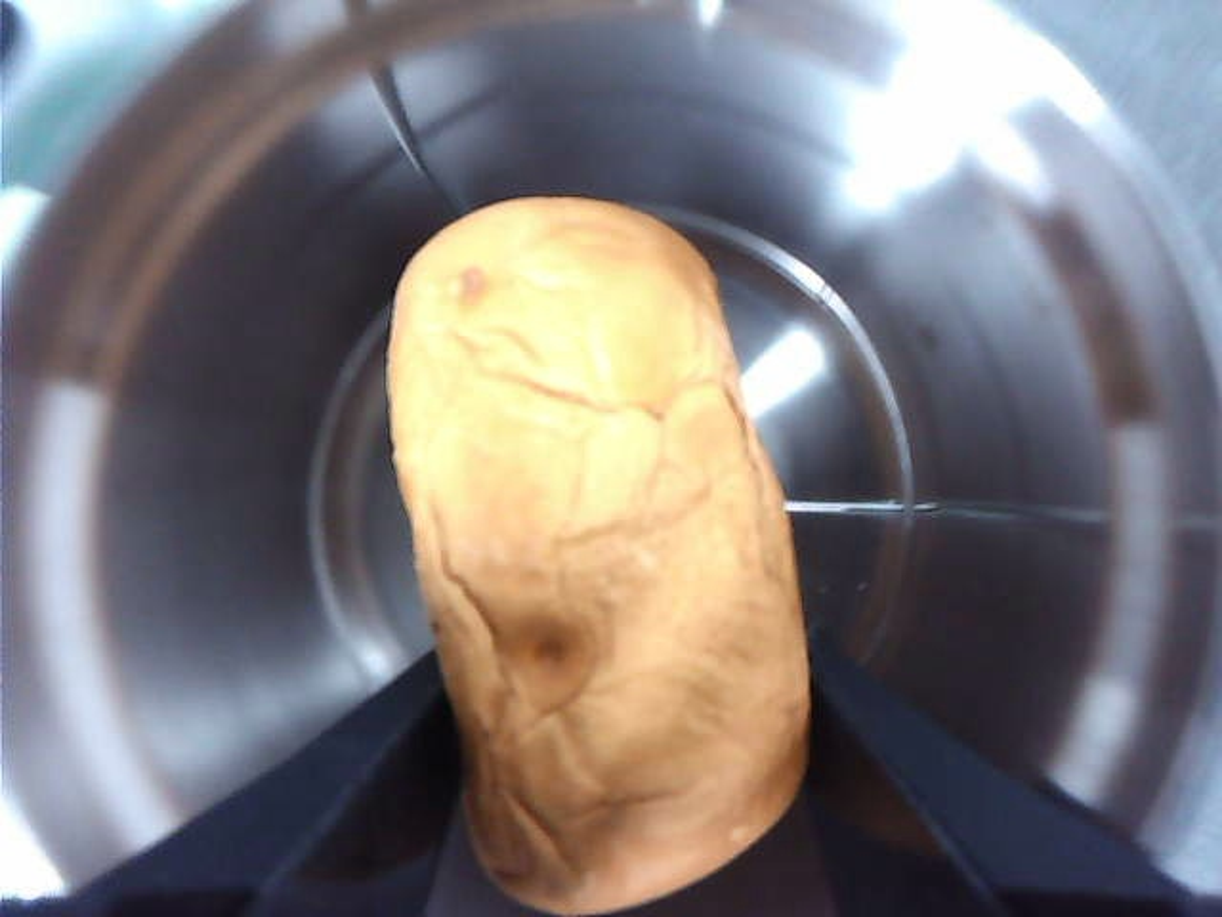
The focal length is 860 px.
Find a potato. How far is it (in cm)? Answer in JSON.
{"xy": [594, 621], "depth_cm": 8.7}
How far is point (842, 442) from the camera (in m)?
0.170
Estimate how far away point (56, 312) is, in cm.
11.6
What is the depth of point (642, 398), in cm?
9.3
